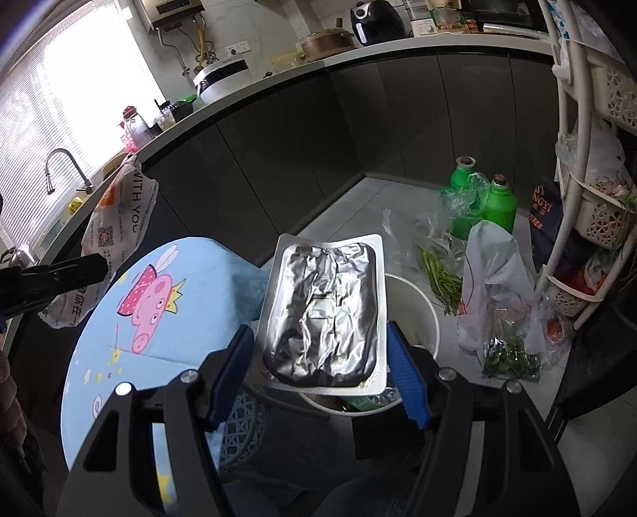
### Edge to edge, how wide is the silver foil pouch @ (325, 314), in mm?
about 65 millimeters

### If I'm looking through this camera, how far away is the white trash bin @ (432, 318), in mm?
about 268 millimeters

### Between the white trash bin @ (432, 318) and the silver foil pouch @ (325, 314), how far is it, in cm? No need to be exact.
about 20 centimeters

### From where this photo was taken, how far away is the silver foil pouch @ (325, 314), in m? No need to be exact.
about 0.12 meters

